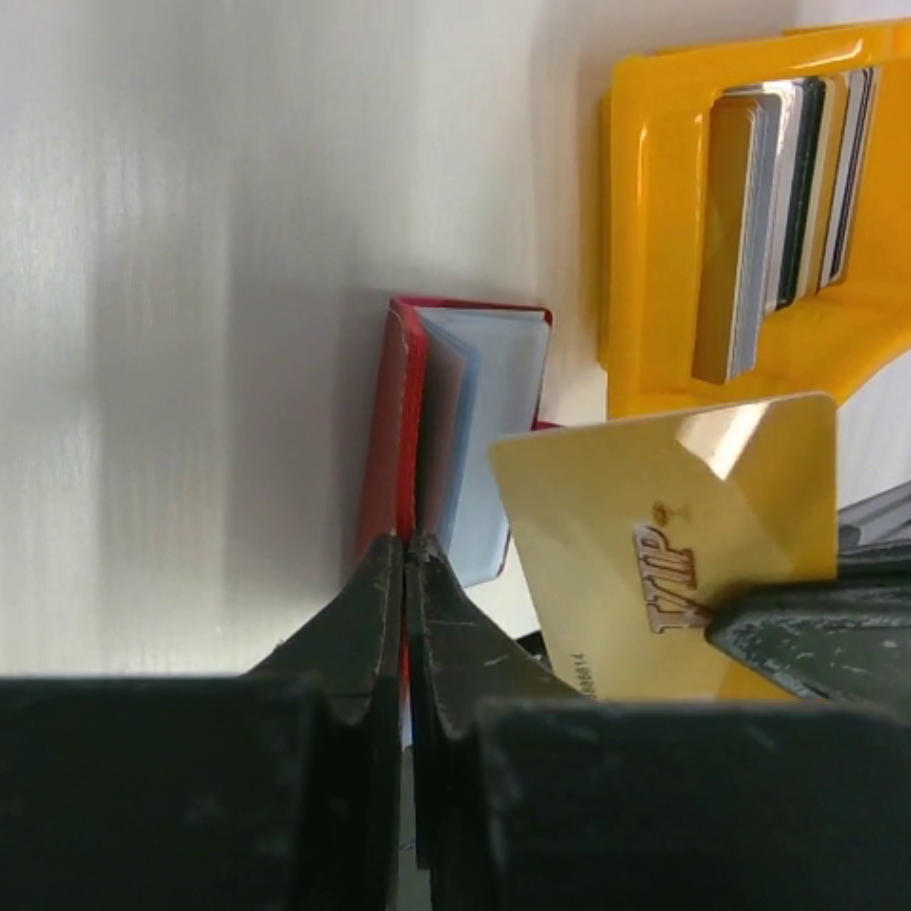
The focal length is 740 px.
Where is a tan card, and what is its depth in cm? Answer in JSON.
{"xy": [644, 517], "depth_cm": 13.9}
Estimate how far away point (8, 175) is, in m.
0.14
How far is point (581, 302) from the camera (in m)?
0.27
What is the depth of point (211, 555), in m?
0.20
